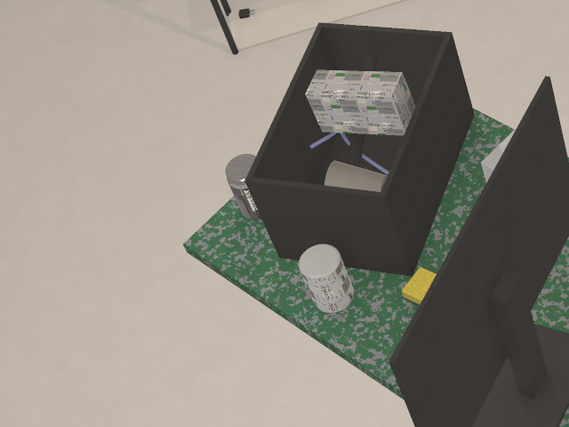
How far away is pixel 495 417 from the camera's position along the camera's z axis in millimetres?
2656

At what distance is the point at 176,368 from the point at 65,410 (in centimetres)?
28.6

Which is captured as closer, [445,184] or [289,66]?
[445,184]

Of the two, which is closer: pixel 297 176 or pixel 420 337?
pixel 420 337

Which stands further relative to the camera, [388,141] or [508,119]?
[508,119]

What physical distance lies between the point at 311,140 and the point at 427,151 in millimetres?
256

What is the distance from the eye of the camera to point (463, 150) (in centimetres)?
304.4

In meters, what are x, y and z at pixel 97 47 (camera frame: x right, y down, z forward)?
(-0.539, -0.477, 4.758)

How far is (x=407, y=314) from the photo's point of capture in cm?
284.5

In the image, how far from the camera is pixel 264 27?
4.608 metres

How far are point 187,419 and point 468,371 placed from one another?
4.874 ft

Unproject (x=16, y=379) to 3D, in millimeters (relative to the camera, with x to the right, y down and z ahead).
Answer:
(-658, 407, 4060)

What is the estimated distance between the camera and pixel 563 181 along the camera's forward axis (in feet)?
8.618

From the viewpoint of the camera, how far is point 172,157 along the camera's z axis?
4394 mm

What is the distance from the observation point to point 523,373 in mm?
2606

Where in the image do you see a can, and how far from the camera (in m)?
(326, 277), 2.812 m

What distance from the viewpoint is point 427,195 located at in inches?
114.68

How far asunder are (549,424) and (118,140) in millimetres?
2134
